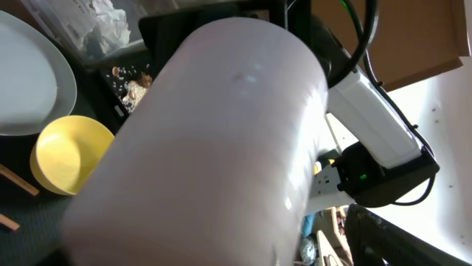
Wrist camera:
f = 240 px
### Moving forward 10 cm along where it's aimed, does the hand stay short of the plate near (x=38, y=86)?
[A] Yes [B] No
[A]

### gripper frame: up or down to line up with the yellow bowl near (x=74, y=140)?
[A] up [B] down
[B]

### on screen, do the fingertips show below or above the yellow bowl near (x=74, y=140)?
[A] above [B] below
[B]

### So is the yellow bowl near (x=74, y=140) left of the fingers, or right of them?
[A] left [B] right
[A]

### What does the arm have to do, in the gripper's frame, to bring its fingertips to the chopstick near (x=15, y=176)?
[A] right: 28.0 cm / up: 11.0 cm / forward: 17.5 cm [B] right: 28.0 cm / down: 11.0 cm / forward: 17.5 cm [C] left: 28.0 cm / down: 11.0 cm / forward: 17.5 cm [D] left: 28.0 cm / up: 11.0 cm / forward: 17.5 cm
[C]

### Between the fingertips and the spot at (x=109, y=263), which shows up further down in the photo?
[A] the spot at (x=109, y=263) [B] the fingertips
[A]

